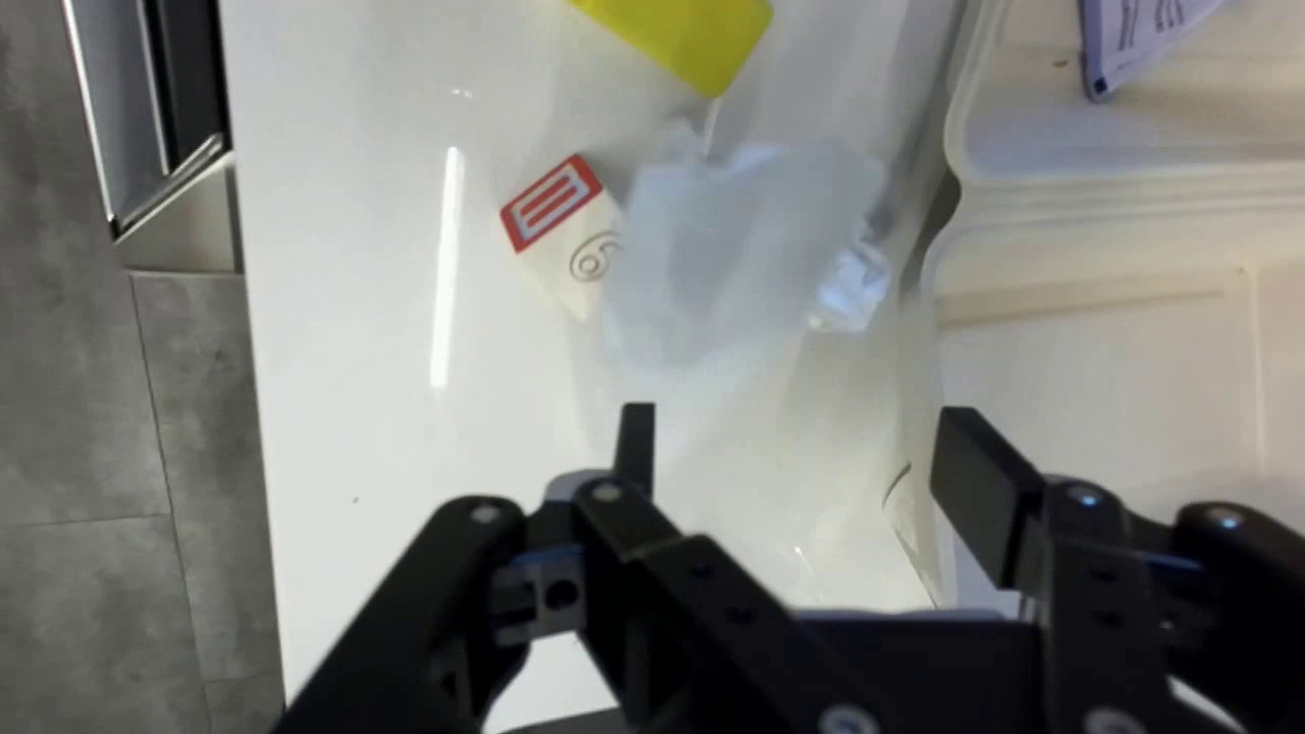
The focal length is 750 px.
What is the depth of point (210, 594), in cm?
119.8
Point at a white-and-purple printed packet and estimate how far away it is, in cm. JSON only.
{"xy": [1126, 41], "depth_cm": 25.6}
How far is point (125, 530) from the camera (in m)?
1.106
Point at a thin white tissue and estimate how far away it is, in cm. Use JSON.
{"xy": [713, 254], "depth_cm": 24.7}
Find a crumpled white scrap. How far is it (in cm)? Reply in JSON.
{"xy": [854, 287], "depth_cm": 27.8}
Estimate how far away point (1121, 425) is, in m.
0.372
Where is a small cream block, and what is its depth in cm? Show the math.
Position in the image: (558, 229)
Edge pixels: (531, 272), (616, 205)
Size in the image = √((616 - 531)² + (272 - 205)²) = 108 px
True size ≈ 3.2 cm
Depth = focal length × true size / size in the image = 750 × 3.2 / 108 = 22.2 cm
